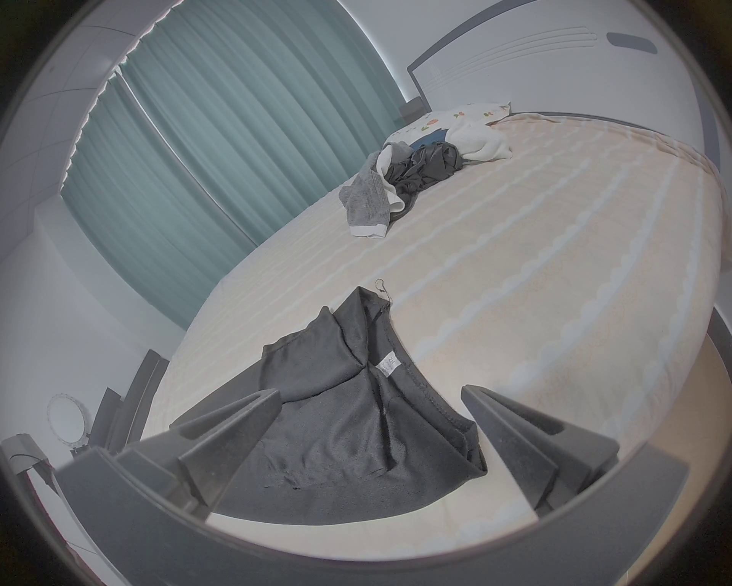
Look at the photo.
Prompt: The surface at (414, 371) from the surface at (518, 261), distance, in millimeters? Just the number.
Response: 163

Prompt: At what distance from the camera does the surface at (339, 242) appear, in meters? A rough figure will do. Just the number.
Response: 0.47

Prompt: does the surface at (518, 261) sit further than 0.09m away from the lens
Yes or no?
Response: yes

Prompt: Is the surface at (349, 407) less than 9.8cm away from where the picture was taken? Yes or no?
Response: no

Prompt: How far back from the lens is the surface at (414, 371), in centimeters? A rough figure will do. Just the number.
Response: 17

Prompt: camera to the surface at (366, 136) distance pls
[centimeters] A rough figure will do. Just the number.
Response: 130

